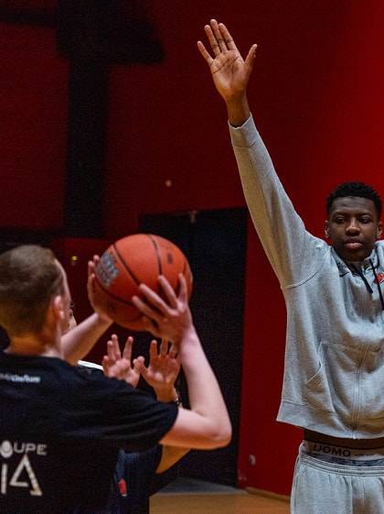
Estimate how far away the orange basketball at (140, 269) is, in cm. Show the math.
Edges: (94, 281), (192, 281)
Real size ≈ 24.0 cm
Size in pixels = 192 − 94 = 98 px
Focal length ≈ 1930 px
Depth = focal length × real size ÷ size in pixels = 1930 × 24.0 ÷ 98 = 472.7 cm
